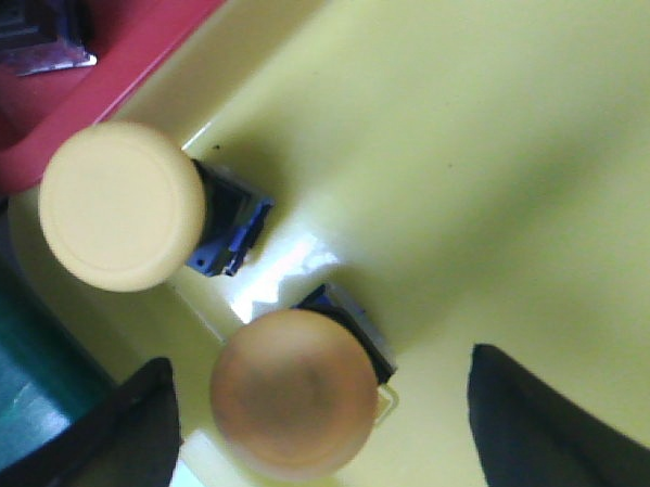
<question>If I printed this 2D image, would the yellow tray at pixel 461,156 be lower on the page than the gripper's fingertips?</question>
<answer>No.</answer>
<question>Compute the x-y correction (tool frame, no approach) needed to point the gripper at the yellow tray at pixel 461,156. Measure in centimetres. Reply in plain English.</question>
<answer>Roughly 4.8 cm to the right and 3.6 cm up.</answer>
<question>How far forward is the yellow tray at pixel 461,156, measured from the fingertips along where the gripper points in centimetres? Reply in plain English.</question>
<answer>8.3 cm more.</answer>
